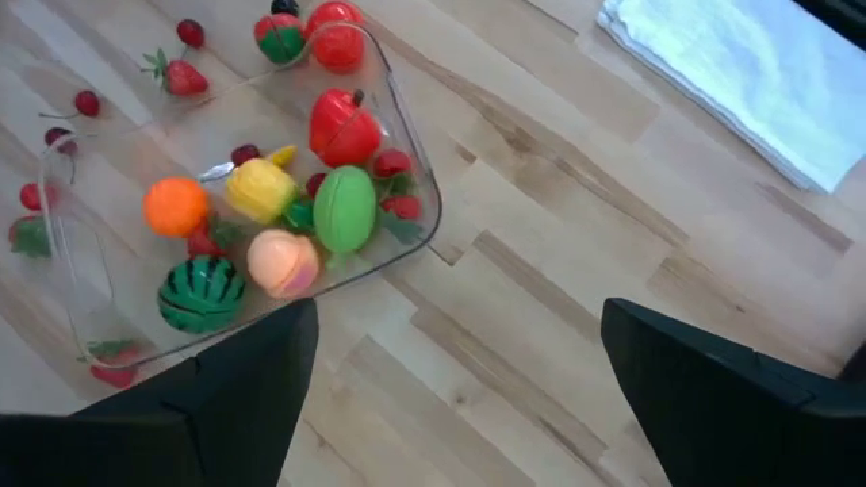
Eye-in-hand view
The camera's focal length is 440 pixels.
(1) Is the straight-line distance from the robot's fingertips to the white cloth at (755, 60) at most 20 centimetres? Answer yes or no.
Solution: No
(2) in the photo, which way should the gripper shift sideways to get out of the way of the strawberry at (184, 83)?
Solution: Right
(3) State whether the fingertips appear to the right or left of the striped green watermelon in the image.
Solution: Right
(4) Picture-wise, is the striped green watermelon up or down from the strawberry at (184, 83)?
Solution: Down
